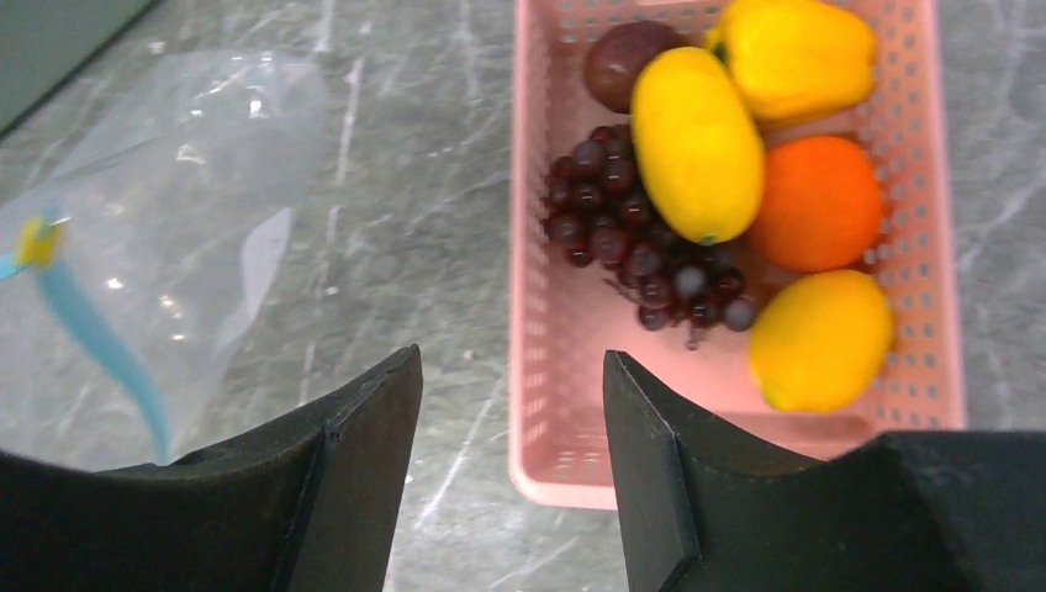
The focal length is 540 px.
Can you estimate how wide the yellow oval fruit seen at (695, 135) actually is, in inches? Reply in plain English.
It measures about 2.3 inches.

What depth would a depth sensor at the camera report for the basket, in inches? Reply in plain English.
Close to 13.9 inches.

Is it the yellow oval fruit seen at (695, 135) or the brown ball that's farther from the camera? Reply in plain English.
I'd go with the brown ball.

